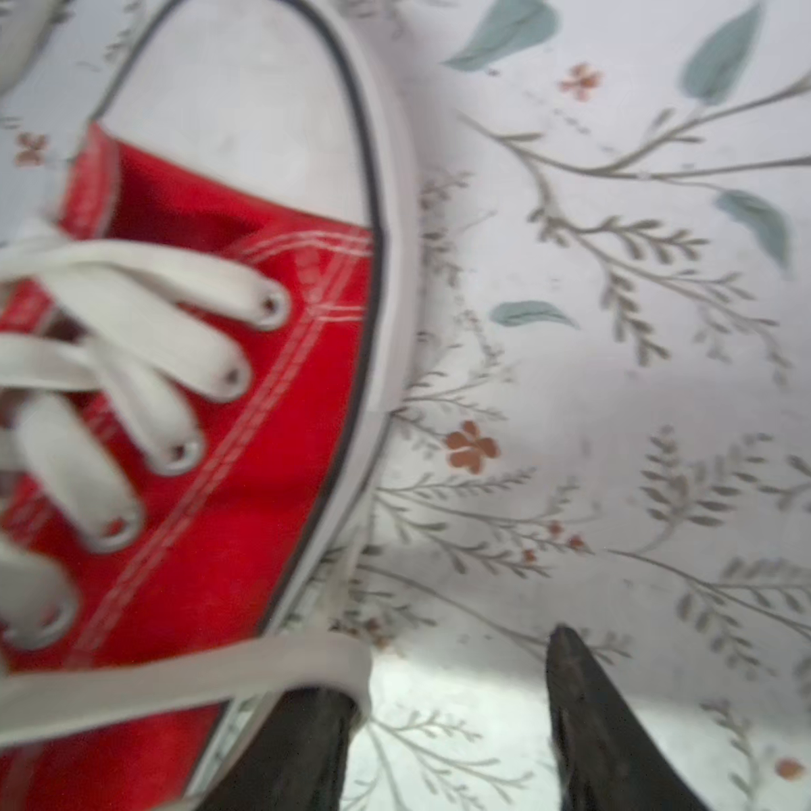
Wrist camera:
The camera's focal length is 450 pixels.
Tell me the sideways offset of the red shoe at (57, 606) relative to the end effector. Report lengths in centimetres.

6.6 to the left

